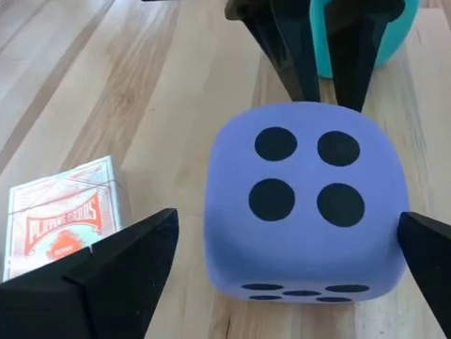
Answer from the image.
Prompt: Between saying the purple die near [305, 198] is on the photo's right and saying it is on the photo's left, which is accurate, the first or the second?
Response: The first

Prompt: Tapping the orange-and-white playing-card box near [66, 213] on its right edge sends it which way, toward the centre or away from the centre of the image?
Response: Away from the centre

